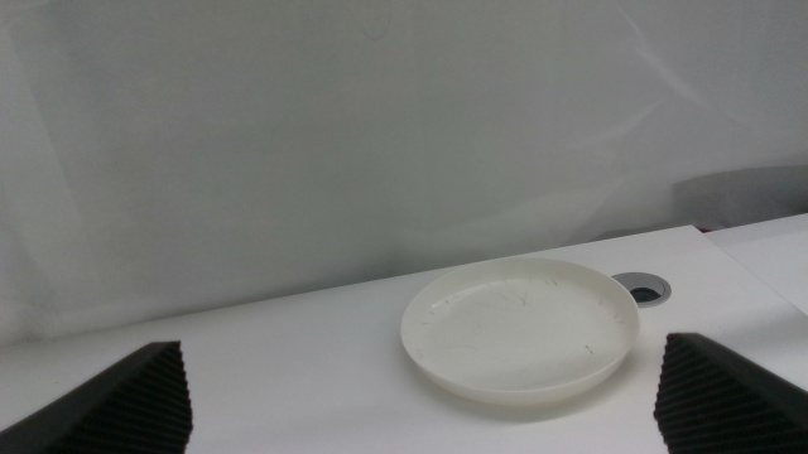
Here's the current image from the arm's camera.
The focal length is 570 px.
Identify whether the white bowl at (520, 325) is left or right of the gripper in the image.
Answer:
Confirmed: right.
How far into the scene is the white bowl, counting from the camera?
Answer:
Looks like 45.8 centimeters.
